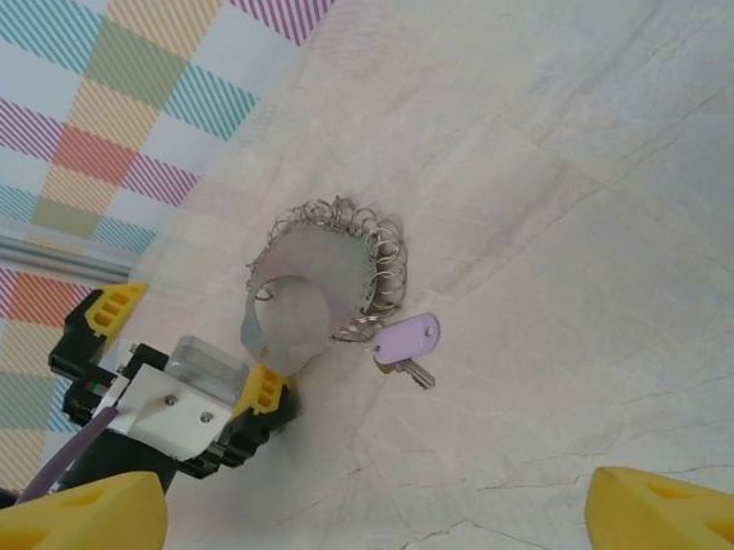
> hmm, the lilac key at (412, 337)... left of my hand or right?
right
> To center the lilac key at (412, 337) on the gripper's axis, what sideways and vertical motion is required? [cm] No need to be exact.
The gripper should go 2cm to the right and 7cm down.
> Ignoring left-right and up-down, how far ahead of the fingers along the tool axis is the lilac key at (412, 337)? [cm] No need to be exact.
18cm along the approach axis.
